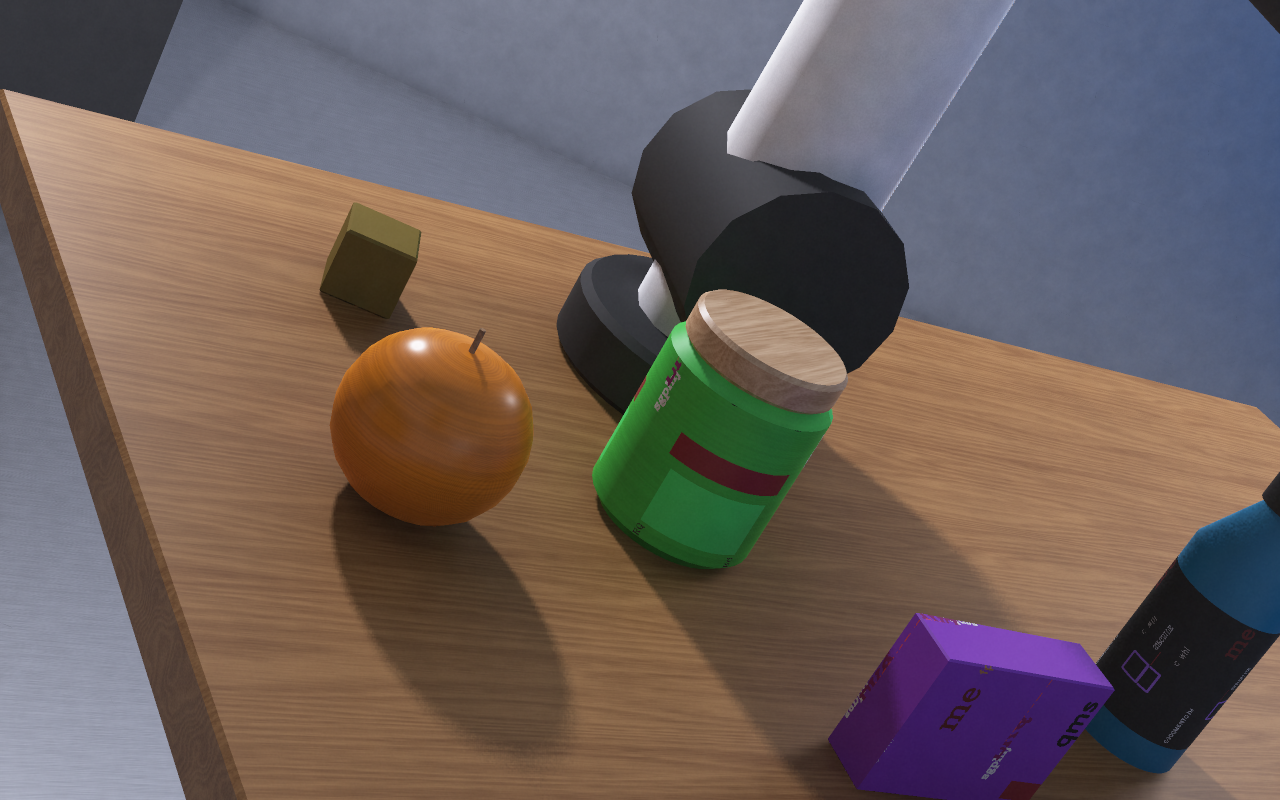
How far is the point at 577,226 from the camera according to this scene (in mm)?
3565

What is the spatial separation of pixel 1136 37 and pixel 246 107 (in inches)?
74.29

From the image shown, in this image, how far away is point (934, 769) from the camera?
685 mm

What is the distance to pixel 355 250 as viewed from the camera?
796 mm

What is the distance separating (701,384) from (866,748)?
0.515 ft

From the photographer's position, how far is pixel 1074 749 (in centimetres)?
78.7

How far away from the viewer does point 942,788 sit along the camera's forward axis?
0.694m

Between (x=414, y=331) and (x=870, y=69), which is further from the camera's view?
(x=870, y=69)

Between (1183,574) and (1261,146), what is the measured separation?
344.9 centimetres

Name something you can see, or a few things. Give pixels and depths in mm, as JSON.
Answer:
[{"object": "cube", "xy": [371, 261], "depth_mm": 799}, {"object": "box", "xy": [968, 712], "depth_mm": 671}]

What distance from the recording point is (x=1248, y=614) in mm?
764

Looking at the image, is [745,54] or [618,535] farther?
[745,54]

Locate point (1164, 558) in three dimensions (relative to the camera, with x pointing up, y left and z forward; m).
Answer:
(-0.092, -0.304, 1.035)

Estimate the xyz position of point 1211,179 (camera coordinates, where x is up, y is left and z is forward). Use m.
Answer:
(0.494, -1.281, 4.002)

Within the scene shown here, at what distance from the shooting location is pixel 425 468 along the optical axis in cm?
64.2

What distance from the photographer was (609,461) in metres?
0.758

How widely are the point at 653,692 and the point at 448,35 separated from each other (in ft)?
10.532

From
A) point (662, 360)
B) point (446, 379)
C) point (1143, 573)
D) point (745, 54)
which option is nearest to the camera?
point (446, 379)
